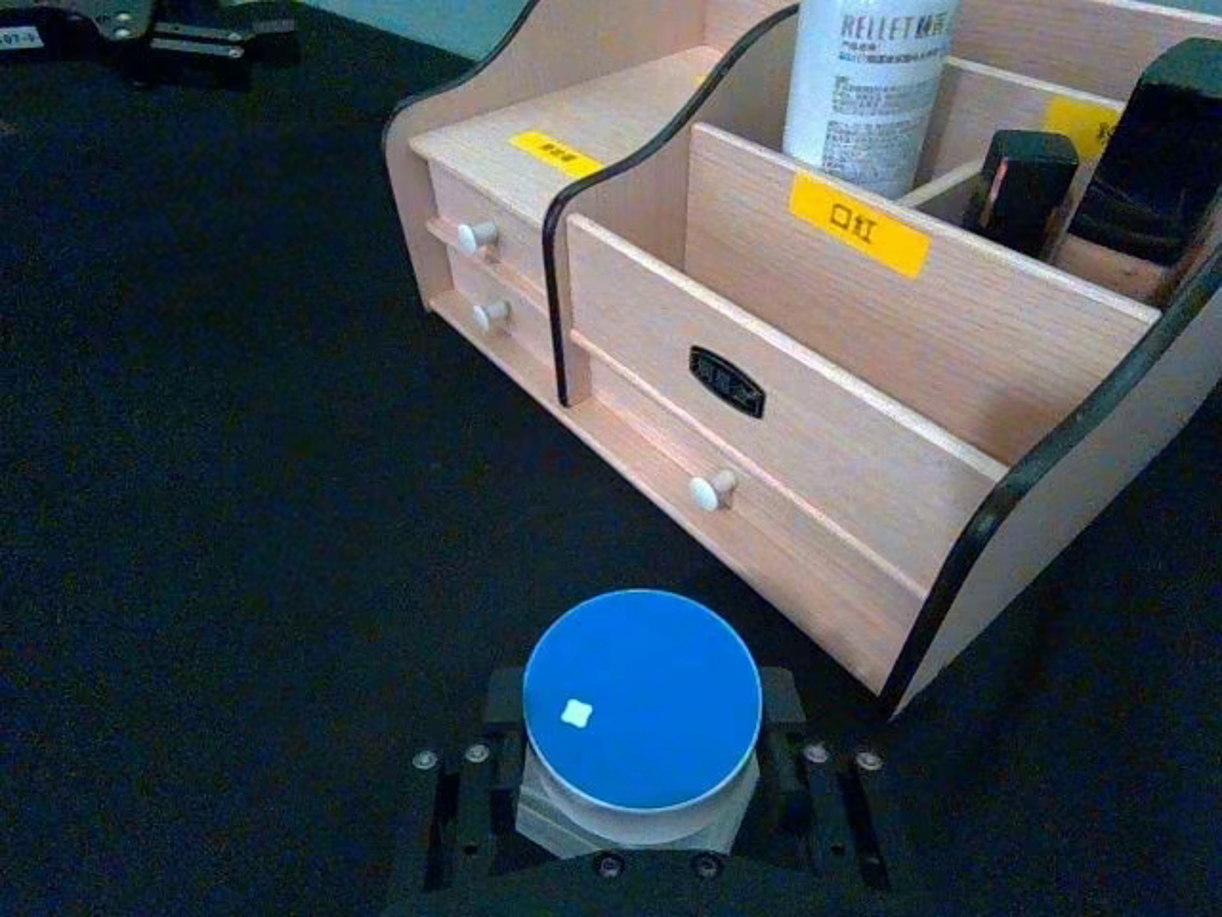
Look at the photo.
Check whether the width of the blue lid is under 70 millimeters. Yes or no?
yes

